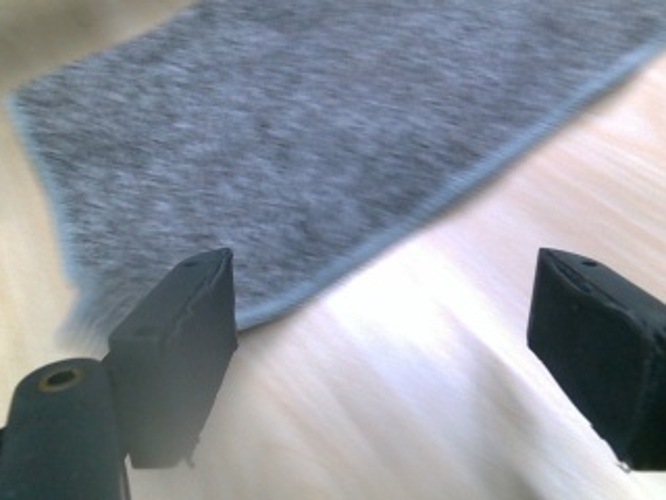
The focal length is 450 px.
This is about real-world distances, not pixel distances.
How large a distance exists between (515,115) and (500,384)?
10.0 cm

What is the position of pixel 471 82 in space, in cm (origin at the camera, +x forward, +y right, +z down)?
(17.7, 5.5, -6.6)

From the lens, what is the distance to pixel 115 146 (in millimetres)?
190

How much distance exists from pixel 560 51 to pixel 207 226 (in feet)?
0.521

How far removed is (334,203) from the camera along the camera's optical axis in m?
0.161

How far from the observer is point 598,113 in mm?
165

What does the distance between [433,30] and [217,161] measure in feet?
0.365

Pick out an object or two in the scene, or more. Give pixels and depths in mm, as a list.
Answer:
- blurred towel (319,136): 177 mm

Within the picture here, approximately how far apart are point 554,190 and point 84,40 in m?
0.238

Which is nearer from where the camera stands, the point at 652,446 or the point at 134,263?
the point at 652,446

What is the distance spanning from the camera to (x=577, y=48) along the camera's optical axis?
18.3 cm

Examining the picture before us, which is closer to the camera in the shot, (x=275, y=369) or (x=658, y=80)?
(x=275, y=369)

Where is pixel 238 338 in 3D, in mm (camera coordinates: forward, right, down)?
(139, -29, 27)

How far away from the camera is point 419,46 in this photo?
193 mm

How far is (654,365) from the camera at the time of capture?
2.45 inches

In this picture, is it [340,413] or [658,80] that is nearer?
[340,413]

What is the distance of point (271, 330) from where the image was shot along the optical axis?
0.455ft

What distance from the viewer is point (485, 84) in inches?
6.91
